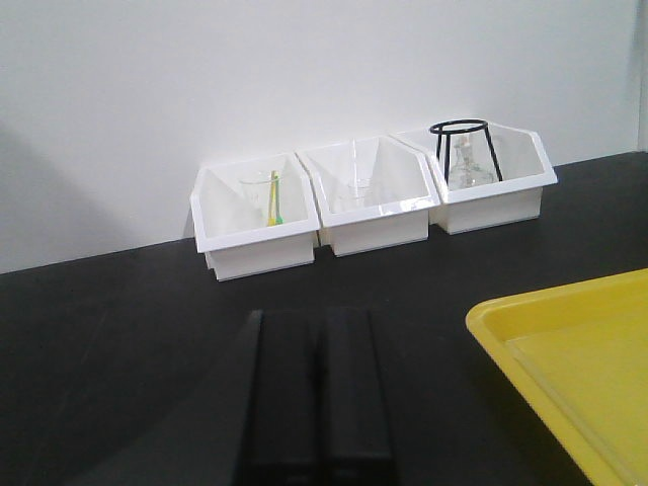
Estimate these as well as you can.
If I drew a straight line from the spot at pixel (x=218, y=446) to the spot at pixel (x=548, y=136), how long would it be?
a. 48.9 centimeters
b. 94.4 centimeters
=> b
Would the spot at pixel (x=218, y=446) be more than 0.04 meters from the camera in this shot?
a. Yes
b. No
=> a
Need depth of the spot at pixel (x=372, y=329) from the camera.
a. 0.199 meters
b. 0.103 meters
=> b
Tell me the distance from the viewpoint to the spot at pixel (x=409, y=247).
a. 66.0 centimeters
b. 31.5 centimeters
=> a
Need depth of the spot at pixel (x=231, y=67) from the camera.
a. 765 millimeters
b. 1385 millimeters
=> a
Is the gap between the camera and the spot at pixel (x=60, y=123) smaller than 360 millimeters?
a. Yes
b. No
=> b
